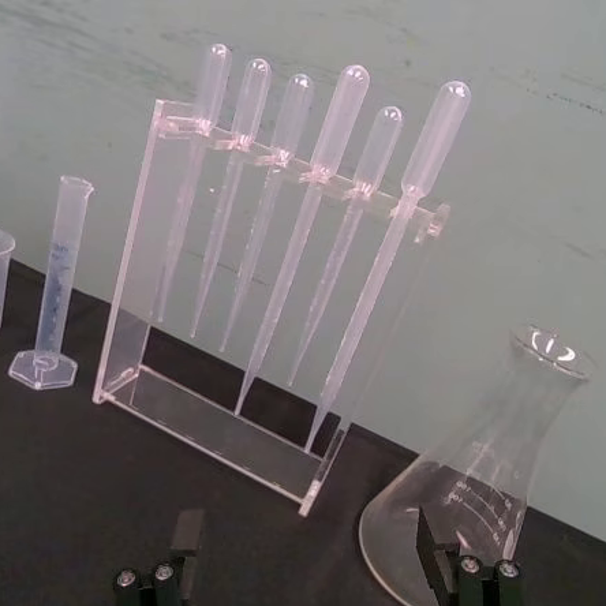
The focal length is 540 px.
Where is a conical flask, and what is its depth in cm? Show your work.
Position in the image: (471, 483)
Edge pixels: (389, 591), (586, 357)
Span in pixels = sqrt((586 - 389)**2 + (591 - 357)**2) = 306 px
True span ~ 15.6 cm
Depth = focal length * true span / span in pixels = 540 * 15.6 / 306 = 27.5 cm
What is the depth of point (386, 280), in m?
0.283
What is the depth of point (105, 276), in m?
0.780
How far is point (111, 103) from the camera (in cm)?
68.5
